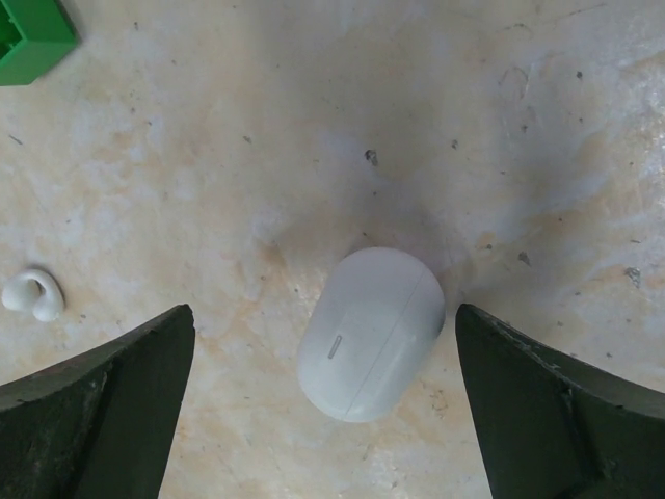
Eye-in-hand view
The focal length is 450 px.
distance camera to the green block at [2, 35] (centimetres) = 15
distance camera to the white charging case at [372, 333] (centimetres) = 14
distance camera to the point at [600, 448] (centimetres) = 7
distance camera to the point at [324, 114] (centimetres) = 14
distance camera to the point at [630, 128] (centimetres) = 12
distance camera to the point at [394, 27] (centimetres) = 13
